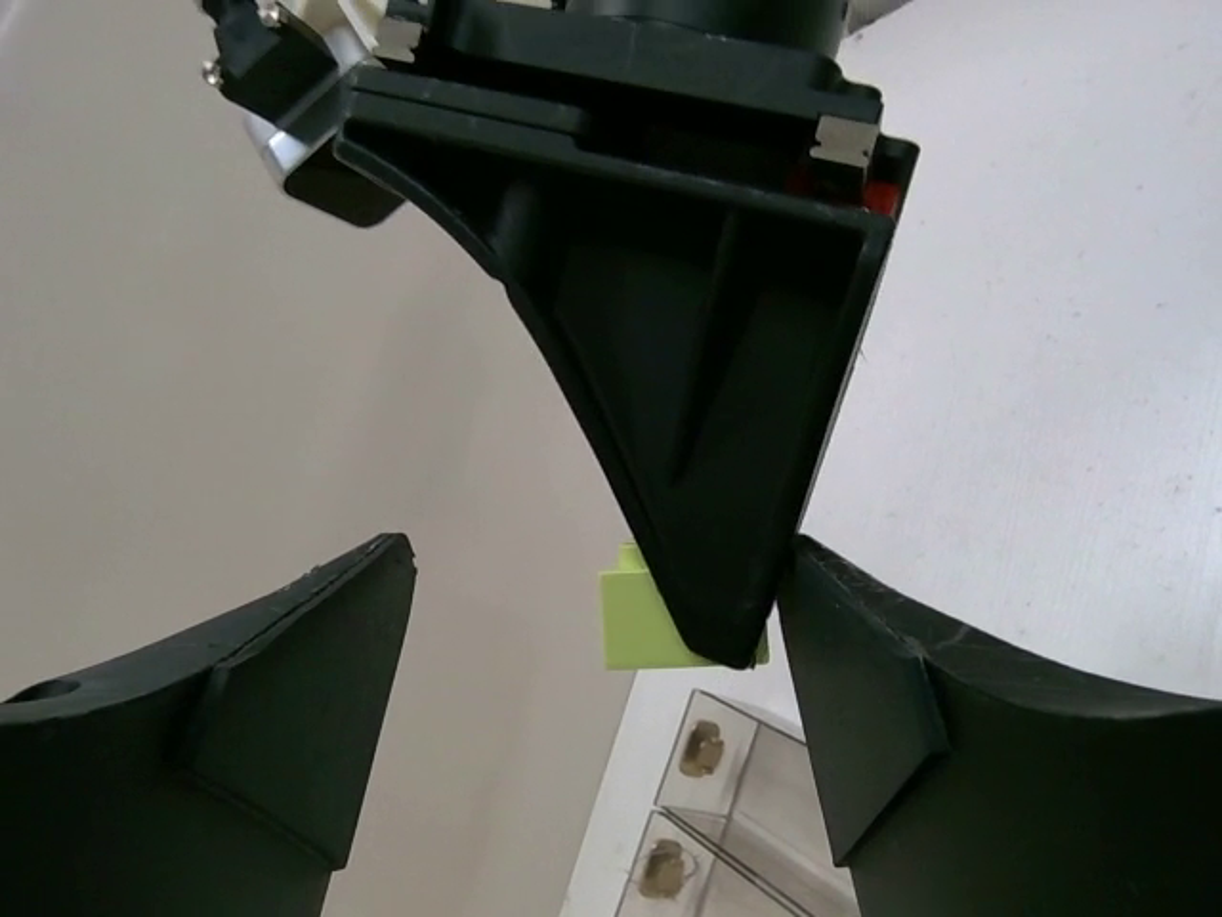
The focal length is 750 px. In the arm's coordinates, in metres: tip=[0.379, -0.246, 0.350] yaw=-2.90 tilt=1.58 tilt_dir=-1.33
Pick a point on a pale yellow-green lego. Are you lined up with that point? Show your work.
Pale yellow-green lego: pixel (642, 639)
Spot straight below the gripper: (1217, 822)
Gap right in the image ≈ 0.005 m, ignoring height (the point only appears left of the landing spot because of the viewpoint)
Gap up in the image ≈ -0.019 m, ignoring height (the point only appears above the landing spot because of the viewpoint)
Image right, in the arm's axes = (cos(yaw), sin(yaw)) = (cos(-2.90), sin(-2.90)) = (-0.971, -0.239)
Image up, in the arm's axes = (-sin(yaw), cos(yaw)) = (0.239, -0.971)
Move = gap right * image right + gap up * image up = 0.005 * (-0.971, -0.239) + (-0.019) * (0.239, -0.971) = (-0.009, 0.017) m
Goal = tip + move = (0.379, -0.246) + (-0.009, 0.017) = (0.370, -0.229) m
Length of the move = sqrt((-0.009)^2 + 0.017^2) = 0.019 m
Lined up (within 0.02 m)? 0.019 < 0.02, so yes
